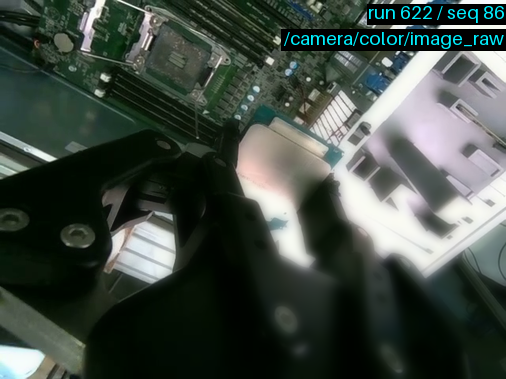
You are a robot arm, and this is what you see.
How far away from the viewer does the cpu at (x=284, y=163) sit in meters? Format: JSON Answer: {"result_m": 0.138}
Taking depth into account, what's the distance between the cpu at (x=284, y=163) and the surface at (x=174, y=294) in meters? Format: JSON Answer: {"result_m": 0.085}
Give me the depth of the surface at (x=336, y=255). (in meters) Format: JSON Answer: {"result_m": 0.111}
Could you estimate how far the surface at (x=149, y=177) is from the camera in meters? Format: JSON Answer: {"result_m": 0.099}
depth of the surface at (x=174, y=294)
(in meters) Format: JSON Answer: {"result_m": 0.066}
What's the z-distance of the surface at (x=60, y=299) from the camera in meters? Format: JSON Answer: {"result_m": 0.059}
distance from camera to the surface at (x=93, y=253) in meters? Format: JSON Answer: {"result_m": 0.062}
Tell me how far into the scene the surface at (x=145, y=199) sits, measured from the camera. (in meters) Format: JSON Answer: {"result_m": 0.102}
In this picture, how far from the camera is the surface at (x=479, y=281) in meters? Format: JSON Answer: {"result_m": 1.260}
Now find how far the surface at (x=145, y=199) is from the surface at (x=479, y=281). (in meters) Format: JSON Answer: {"result_m": 1.551}
